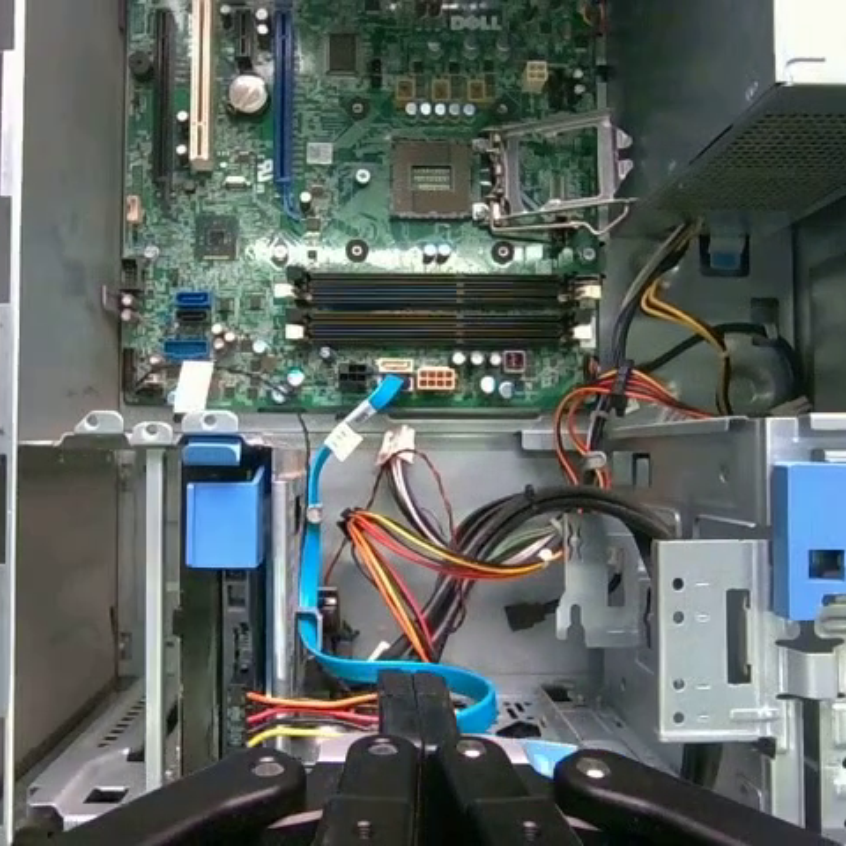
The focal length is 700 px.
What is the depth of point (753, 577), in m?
0.209
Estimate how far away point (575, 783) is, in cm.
10.5
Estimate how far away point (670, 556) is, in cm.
20.9
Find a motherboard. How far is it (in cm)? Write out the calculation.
Location: (369, 184)
Edge pixels: (125, 201), (608, 208)
Size in pixels = sqrt((608 - 125)^2 + (208 - 201)^2) = 483 px
Real size ≈ 24.2 cm
Depth = focal length * real size / size in pixels = 700 * 24.2 / 483 = 35.1 cm
